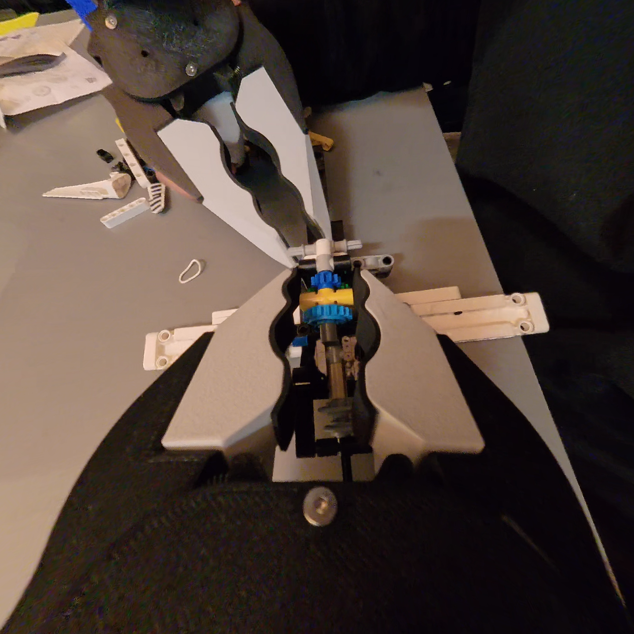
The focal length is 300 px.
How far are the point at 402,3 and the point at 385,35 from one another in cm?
2.3

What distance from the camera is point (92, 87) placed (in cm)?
36.3

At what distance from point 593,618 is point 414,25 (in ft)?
1.184

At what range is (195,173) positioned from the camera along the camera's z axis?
0.512 ft

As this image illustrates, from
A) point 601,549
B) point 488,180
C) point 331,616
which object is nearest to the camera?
point 331,616

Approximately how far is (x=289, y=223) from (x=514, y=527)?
0.710 ft

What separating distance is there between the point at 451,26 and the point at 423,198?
0.170 meters

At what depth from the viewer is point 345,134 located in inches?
10.61

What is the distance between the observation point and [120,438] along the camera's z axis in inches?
2.64

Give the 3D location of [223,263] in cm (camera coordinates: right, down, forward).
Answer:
(-6.9, -4.1, 22.1)

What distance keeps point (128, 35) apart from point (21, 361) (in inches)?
8.19

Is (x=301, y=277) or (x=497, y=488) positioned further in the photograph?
(x=301, y=277)

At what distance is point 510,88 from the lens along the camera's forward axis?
172mm

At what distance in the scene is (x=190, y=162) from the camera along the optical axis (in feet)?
0.509

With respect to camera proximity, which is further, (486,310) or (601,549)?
(486,310)

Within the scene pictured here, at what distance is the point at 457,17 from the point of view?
0.789 ft

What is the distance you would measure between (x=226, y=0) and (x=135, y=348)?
202 mm

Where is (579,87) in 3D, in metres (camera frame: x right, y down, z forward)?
(0.126, -0.110, 0.132)

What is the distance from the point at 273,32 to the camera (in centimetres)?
22.8

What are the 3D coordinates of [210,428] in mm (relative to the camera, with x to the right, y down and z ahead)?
(-24, 25, 69)

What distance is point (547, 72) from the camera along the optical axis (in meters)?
0.147

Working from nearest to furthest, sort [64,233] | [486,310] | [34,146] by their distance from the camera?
[486,310] → [64,233] → [34,146]

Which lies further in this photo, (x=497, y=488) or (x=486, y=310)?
(x=486, y=310)
